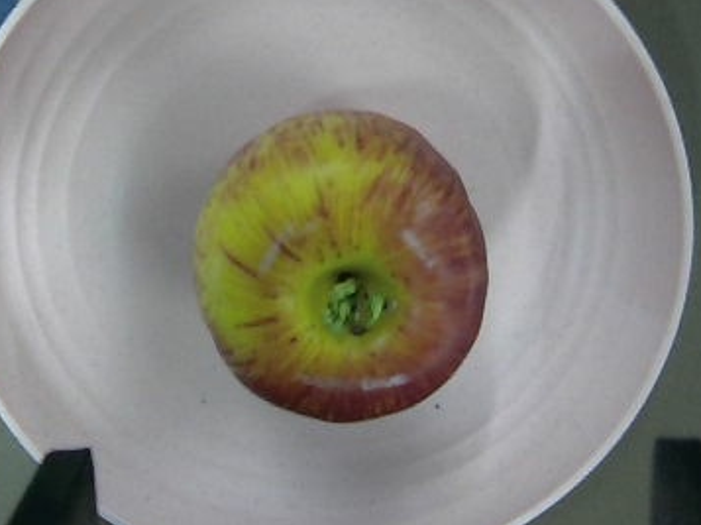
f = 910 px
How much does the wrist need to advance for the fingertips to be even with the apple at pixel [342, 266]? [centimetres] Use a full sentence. In the pointing direction, the distance still to close between the jaws and the apple at pixel [342, 266] is 4.0 centimetres.
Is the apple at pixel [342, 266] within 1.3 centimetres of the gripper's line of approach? No.
